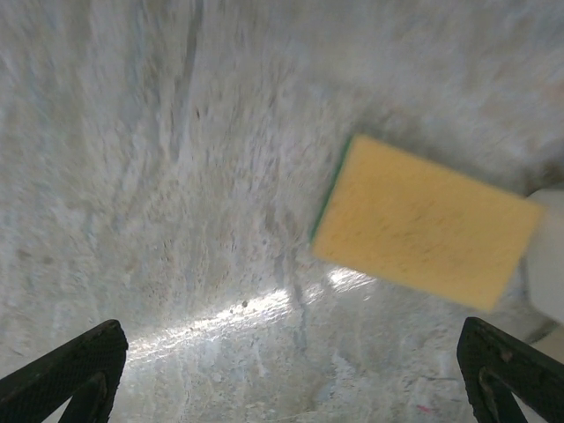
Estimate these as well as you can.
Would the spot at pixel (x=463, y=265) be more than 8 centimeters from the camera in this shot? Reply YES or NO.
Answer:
YES
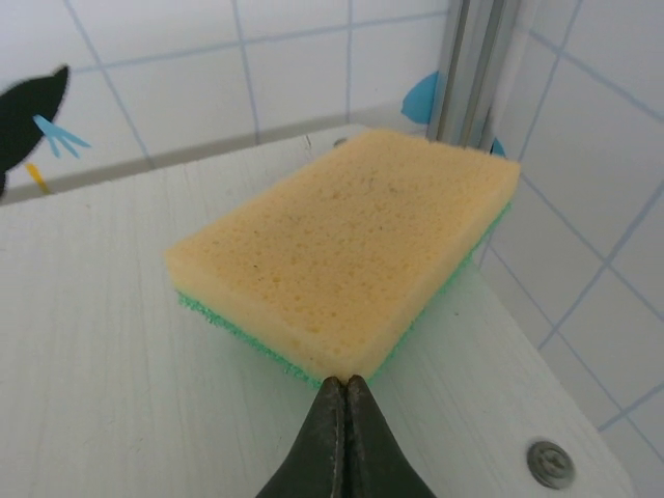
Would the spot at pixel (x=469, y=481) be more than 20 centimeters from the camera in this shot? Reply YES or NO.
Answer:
NO
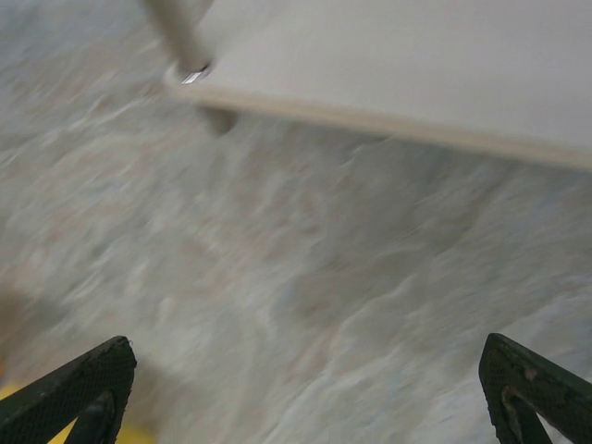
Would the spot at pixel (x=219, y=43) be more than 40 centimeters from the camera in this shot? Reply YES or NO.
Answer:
NO
